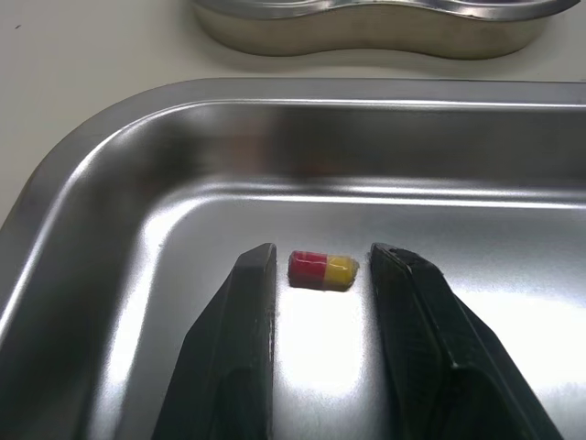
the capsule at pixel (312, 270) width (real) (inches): 0.4
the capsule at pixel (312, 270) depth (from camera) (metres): 0.099
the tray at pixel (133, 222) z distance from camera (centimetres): 10.7
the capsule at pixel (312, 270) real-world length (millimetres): 18
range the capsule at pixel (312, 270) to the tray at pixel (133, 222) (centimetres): 5.5
